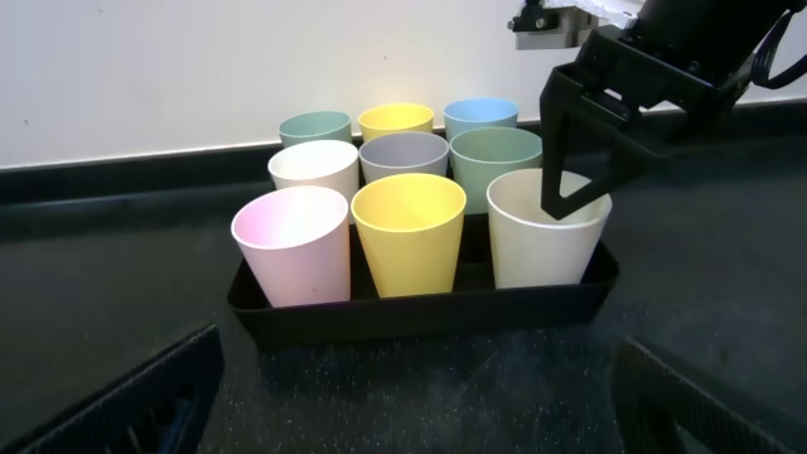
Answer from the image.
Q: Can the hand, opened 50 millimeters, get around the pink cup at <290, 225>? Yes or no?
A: No
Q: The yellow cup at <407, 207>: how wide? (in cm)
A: 6.3 centimeters
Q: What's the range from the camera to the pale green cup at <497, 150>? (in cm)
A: 36.0 centimeters
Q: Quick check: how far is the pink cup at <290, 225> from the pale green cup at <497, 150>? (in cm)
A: 19.0 centimeters
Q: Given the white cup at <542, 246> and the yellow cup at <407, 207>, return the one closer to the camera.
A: The white cup
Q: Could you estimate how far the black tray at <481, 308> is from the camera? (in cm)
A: 26.4 centimeters
